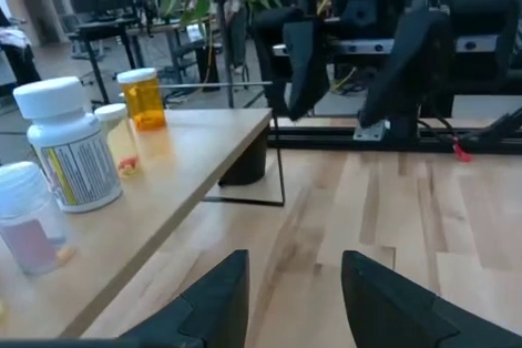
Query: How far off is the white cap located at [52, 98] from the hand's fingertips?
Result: around 0.217 m
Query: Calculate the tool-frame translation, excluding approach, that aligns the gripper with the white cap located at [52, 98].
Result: left 0.152 m, up 0.040 m
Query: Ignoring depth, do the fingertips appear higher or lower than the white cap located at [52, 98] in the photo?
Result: lower
